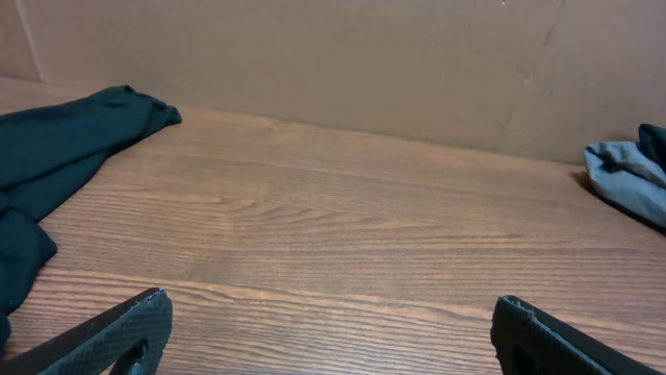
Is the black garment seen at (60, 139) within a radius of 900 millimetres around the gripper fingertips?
yes
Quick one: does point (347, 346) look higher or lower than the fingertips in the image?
lower
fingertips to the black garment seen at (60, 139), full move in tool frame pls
311 millimetres to the left, 45 millimetres down and 295 millimetres forward
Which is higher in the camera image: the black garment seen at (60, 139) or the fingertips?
the black garment seen at (60, 139)
